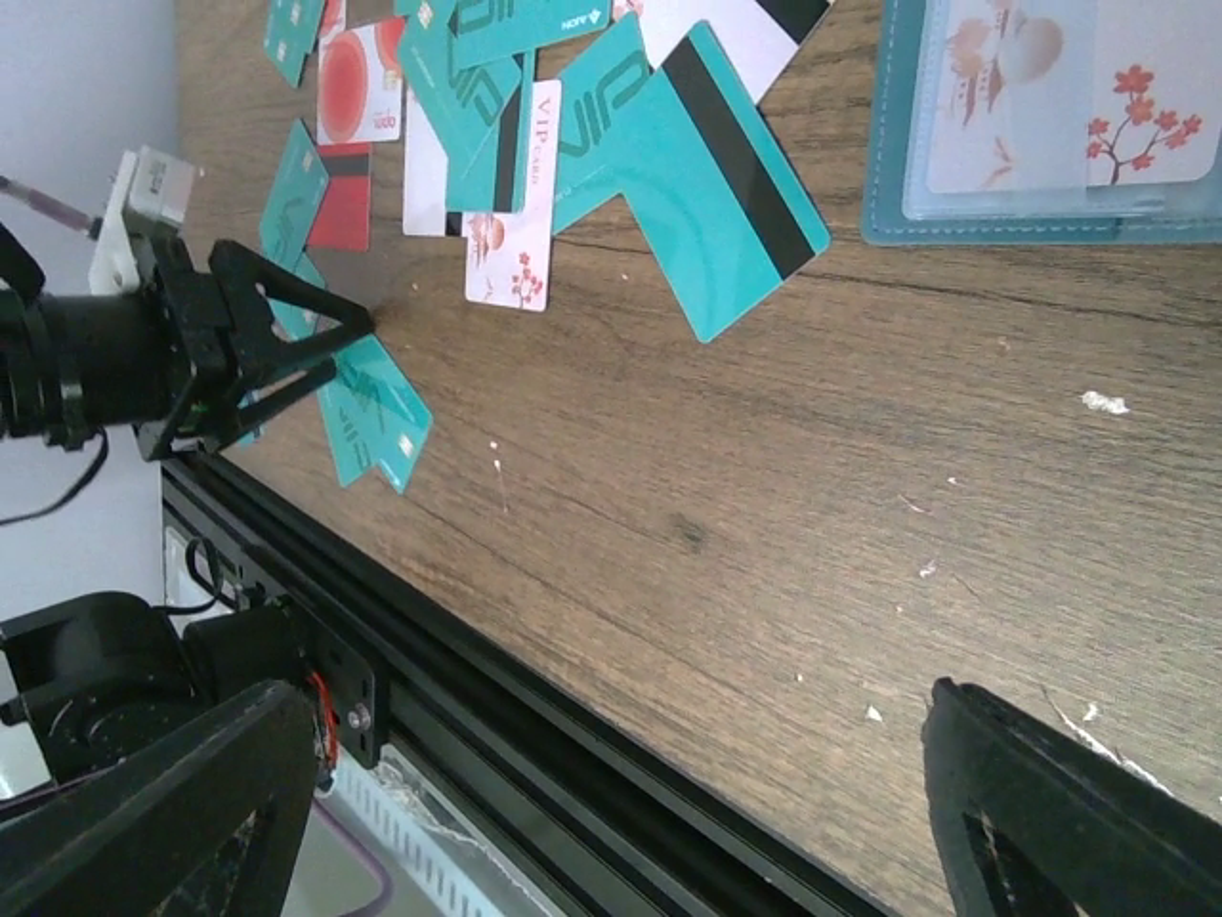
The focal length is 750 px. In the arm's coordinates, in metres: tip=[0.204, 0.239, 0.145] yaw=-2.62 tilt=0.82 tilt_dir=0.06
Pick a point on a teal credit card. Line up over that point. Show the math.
Teal credit card: pixel (493, 29)
Spot straight below the gripper: (981, 555)
Gap right in the picture: about -0.186 m
Gap up in the picture: about 0.184 m
Picture right, in the arm's axes = (cos(yaw), sin(yaw)) = (cos(-2.62), sin(-2.62)) = (-0.867, -0.498)
Picture up, in the arm's axes = (-sin(yaw), cos(yaw)) = (0.498, -0.867)
Move = gap right * picture right + gap up * picture up = -0.186 * (-0.867, -0.498) + 0.184 * (0.498, -0.867) = (0.253, -0.067) m
Goal = tip + move = (0.204, 0.239) + (0.253, -0.067) = (0.457, 0.172) m
Length of the move = sqrt(0.253^2 + (-0.067)^2) = 0.262 m
Lined up before the move (within 0.02 m)? 0.262 >= 0.02, so no
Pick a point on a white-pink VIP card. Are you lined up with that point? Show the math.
White-pink VIP card: pixel (506, 243)
Spot straight below the gripper: (981, 555)
Gap right in the picture: about -0.185 m
Gap up in the picture: about 0.101 m
Picture right, in the arm's axes = (cos(yaw), sin(yaw)) = (cos(-2.62), sin(-2.62)) = (-0.867, -0.498)
Picture up, in the arm's axes = (-sin(yaw), cos(yaw)) = (0.498, -0.867)
Move = gap right * picture right + gap up * picture up = -0.185 * (-0.867, -0.498) + 0.101 * (0.498, -0.867) = (0.211, 0.005) m
Goal = tip + move = (0.204, 0.239) + (0.211, 0.005) = (0.415, 0.244) m
Length of the move = sqrt(0.211^2 + 0.005^2) = 0.211 m
Lined up (within 0.02 m)? 0.211 >= 0.02, so no
